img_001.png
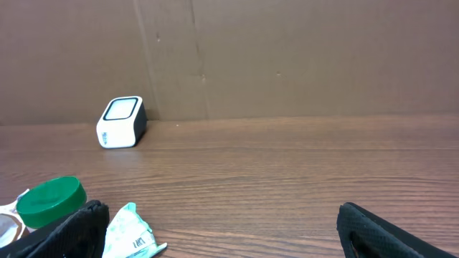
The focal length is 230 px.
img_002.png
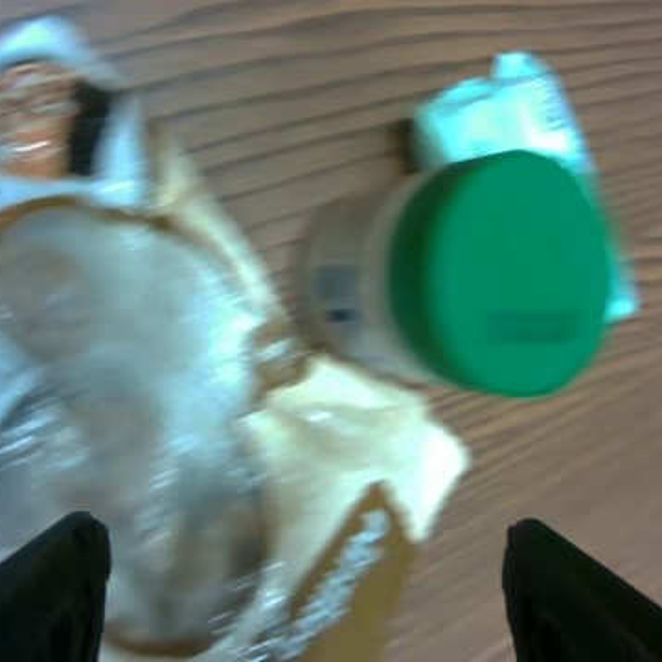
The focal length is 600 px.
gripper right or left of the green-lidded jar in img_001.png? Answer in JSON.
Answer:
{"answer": "right"}
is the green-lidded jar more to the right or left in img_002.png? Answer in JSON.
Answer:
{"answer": "right"}
